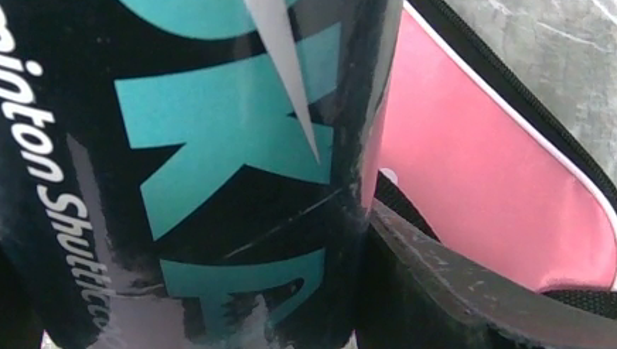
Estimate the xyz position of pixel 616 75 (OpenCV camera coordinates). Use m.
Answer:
(0.131, -0.043, 0.277)

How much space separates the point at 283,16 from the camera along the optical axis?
67mm

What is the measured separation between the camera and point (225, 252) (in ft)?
0.285

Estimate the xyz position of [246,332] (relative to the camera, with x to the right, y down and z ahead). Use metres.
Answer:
(-0.010, 0.026, 0.101)

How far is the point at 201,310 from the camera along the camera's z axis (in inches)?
3.70

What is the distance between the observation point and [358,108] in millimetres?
85

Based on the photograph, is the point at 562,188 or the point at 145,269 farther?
the point at 562,188

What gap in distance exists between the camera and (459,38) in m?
0.272

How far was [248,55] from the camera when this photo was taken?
0.222 ft

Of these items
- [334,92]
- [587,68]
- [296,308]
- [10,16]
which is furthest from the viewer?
[587,68]

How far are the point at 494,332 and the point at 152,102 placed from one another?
0.047 metres

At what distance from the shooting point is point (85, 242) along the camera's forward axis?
0.271 ft

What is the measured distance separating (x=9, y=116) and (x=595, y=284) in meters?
0.236

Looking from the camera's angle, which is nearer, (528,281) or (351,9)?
(351,9)

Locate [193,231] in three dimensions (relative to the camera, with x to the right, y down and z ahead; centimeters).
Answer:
(-1.6, 0.8, 8.2)

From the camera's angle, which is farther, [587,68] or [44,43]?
[587,68]

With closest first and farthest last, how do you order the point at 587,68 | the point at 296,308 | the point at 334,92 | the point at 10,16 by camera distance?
the point at 10,16
the point at 334,92
the point at 296,308
the point at 587,68

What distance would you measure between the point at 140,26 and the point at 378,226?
0.073m

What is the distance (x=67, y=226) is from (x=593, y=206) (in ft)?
0.731

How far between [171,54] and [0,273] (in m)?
0.063

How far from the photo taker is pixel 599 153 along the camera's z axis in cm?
27.7

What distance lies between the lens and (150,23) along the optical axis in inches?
2.41

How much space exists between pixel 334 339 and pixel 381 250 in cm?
2.1
